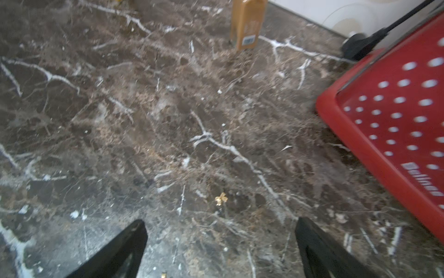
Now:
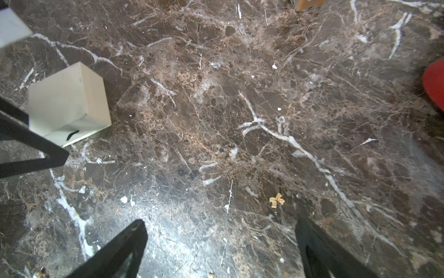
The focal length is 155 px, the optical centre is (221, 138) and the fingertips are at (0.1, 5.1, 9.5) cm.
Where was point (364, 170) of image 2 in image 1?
[284, 169]
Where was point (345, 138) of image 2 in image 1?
[271, 146]
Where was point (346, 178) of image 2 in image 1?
[272, 176]
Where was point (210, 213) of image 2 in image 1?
[164, 217]
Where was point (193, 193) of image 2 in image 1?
[148, 200]
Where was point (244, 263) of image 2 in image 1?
[194, 257]
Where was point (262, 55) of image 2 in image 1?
[210, 82]
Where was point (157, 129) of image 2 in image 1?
[114, 143]
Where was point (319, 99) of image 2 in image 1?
[253, 117]
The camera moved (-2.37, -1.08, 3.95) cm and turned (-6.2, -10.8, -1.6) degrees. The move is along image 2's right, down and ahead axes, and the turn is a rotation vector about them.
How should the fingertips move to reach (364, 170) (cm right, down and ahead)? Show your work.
Match in image 1: (284, 169)
Lens distortion: small
With the camera's turn undone = (284, 169) rotated by (6.2, 10.8, 1.6) degrees = (319, 156)
Parallax in x = 319 - 364 = -45 px
Pixels from centre = 319 - 221 = 98 px
Depth = (focal length * move right - pixels from centre * move ahead) / parallax = (155 * (-2.37) - 98 * 3.95) / (-45) = (-367.35 - 387.1) / (-45) = -754.45 / (-45) = 16.8 cm
Right of the camera ~ 15.6 cm
Down from the camera ~ 3.2 cm
From the fingertips = (right, down, depth) - fingertips = (15.6, 3.2, 16.8) - (0.1, 5.1, 9.5) = (15.5, -1.9, 7.3) cm
Between the fingers? no
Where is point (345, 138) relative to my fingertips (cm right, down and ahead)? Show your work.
Match in image 1: (271, 146)
Lens distortion: small
With the camera's turn undone = (271, 146) rotated by (6.2, 10.8, 1.6) degrees = (306, 131)
Parallax in x = 306 - 345 = -39 px
Pixels from centre = 306 - 221 = 85 px
Depth = (focal length * move right - pixels from centre * move ahead) / parallax = (155 * (-2.37) - 85 * 3.95) / (-39) = (-367.35 - 335.75) / (-39) = -703.1 / (-39) = 18.0 cm
Right of the camera = (x - centre x) * depth / focal length = (345 - 221) * 18.0 / 155 = 14.4 cm
Down from the camera = (y - centre y) * depth / focal length = (138 - 138) * 18.0 / 155 = 0.0 cm
From the fingertips = (right, down, depth) - fingertips = (14.4, 0.0, 18.0) - (0.1, 5.1, 9.5) = (14.3, -5.1, 8.5) cm
Between the fingers? no
